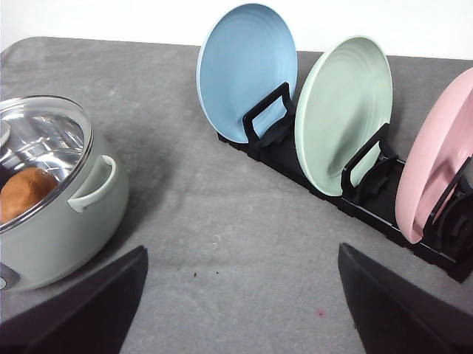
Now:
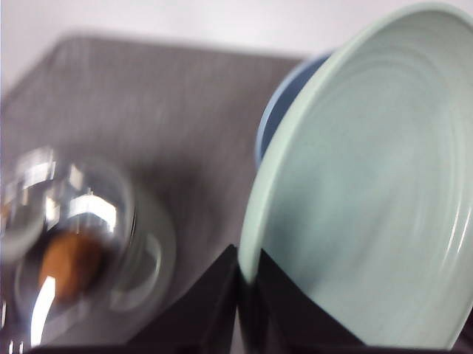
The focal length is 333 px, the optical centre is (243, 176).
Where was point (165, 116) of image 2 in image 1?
[119, 94]
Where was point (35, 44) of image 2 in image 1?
out of view
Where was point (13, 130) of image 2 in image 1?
out of view
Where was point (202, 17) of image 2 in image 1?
[152, 17]
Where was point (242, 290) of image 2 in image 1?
on the gripper
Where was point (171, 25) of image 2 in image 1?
[124, 27]
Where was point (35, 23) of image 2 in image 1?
out of view
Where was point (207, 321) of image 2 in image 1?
on the gripper
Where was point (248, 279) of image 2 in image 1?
on the gripper
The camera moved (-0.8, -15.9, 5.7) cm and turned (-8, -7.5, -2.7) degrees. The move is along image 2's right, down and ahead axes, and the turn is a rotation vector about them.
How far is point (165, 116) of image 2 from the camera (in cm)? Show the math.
In image 1: (119, 94)
Lens distortion: small
Corrected for the turn = (119, 94) rotated by (8, 7.5, 2.7) degrees = (167, 42)
Disparity in y = 42 - 116 = -74 px
Pixels from centre = 42 - 176 = -134 px
Depth = (focal length · move down - pixels from centre · move ahead) / disparity = (333 · (-15.9) - (-134) · 5.7) / (-74) = (-5294.7 - (-763.8)) / (-74) = -4530.9 / (-74) = 61.2 cm
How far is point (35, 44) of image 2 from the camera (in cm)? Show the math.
In image 1: out of view, so can't triangulate
Depth by eye ≈ 84.1 cm
